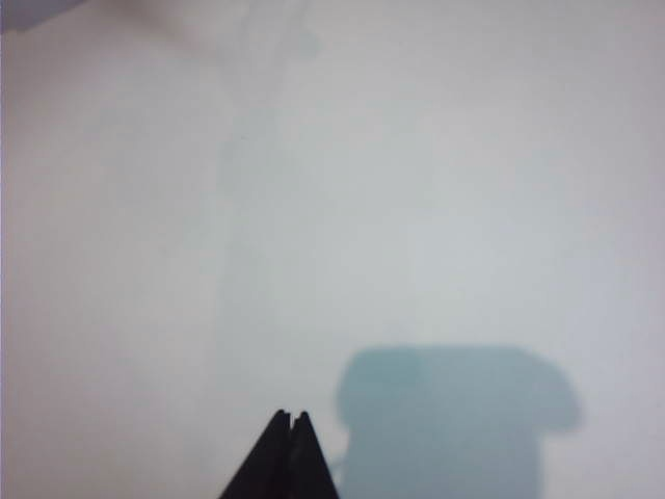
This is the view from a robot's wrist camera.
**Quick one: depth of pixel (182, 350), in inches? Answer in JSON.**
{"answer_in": 8.2}

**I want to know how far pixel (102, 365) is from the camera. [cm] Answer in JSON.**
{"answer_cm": 21.4}

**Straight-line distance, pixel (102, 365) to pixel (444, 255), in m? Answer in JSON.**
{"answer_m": 0.160}

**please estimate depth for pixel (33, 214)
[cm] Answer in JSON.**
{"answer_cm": 27.2}

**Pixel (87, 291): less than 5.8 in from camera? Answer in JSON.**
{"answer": false}

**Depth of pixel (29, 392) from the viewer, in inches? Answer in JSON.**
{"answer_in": 8.5}

